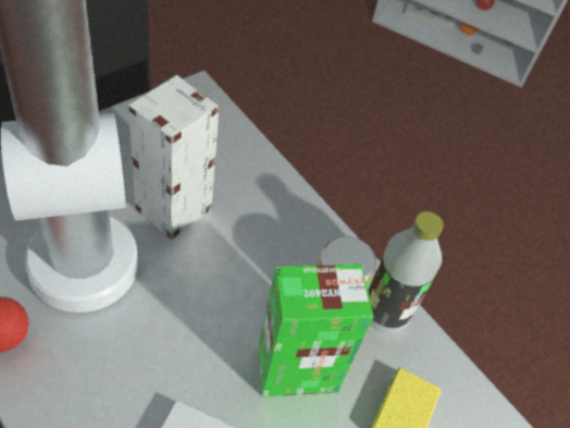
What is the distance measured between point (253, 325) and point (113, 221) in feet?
0.739

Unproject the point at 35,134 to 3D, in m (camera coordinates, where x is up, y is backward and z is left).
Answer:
(0.076, -0.675, 0.239)

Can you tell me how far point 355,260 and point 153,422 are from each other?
293mm

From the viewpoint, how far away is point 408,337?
2.978 feet

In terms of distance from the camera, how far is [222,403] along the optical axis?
82.2 cm

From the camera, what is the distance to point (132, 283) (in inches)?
35.35

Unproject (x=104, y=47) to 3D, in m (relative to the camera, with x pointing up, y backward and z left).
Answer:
(0.296, -1.262, 0.321)

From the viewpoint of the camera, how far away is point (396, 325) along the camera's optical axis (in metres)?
0.889

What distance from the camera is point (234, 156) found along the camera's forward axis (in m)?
1.055

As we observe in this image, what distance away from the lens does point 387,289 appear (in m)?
0.838

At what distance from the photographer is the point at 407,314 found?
0.872m

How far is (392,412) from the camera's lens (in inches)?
31.84

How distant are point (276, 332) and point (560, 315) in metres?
1.501

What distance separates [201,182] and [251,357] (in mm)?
233

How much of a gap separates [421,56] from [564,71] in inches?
21.42

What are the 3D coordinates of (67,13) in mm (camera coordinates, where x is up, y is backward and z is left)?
(170, -602, 185)

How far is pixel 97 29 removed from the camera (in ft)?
4.014

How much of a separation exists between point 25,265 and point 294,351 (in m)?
0.358
